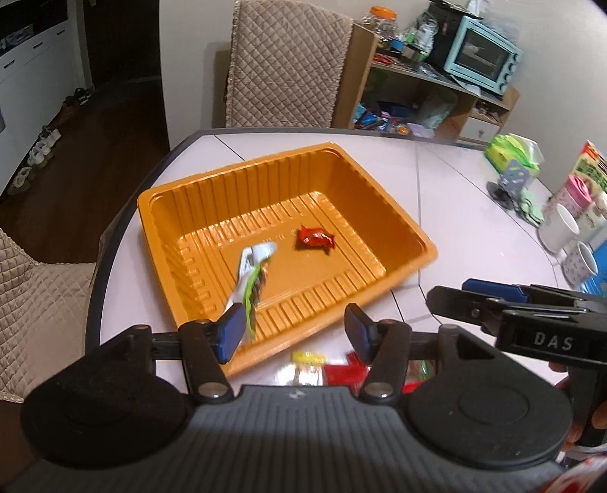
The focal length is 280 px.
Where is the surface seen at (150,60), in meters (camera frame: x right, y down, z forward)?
(-1.353, -1.667, 1.977)

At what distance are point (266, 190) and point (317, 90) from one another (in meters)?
0.836

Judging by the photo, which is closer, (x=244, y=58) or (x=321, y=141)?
(x=321, y=141)

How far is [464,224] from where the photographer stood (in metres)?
0.437

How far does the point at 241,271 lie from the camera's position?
301 millimetres

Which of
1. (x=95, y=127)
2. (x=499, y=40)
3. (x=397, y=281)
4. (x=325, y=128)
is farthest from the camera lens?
(x=95, y=127)

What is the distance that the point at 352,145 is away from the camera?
20.48 inches

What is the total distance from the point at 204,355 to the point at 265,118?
1.114 m

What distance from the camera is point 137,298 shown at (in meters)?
0.274

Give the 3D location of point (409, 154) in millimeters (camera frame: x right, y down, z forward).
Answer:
(238, -181, 544)

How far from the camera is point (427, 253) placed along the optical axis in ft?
0.953

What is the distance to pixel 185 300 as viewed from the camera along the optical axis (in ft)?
0.747

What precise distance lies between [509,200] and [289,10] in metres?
0.913

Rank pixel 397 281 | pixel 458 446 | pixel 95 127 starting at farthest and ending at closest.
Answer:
pixel 95 127, pixel 397 281, pixel 458 446

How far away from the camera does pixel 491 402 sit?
0.045 m

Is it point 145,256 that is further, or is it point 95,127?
point 95,127

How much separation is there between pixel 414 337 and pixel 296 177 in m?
0.314

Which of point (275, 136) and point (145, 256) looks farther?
point (275, 136)

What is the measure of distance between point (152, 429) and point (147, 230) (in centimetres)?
24.4

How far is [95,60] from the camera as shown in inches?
71.43

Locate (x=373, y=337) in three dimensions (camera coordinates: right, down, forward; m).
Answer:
(0.029, 0.037, 0.102)

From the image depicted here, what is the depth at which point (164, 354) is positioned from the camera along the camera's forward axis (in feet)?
0.293

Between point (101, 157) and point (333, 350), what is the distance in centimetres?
184.7
